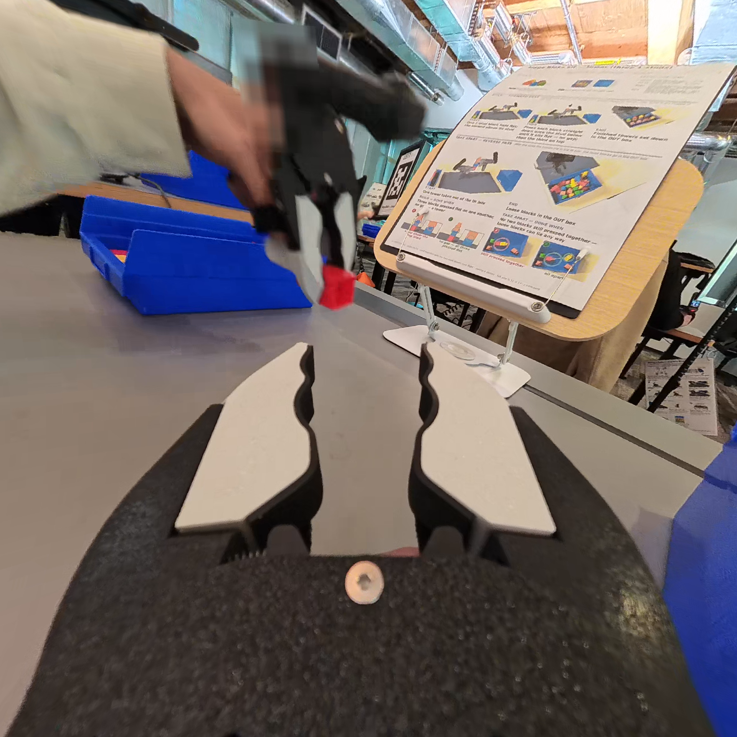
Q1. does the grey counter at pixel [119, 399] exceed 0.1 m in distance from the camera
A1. Yes.

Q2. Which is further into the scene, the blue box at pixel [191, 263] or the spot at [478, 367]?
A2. The spot at [478, 367].

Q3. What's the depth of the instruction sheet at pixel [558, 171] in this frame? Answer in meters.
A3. 0.392 m.

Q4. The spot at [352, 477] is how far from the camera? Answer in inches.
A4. 9.3 in.

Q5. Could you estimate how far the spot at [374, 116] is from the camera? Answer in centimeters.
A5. 20.1 cm.

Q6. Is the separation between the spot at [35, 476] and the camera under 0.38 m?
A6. Yes.

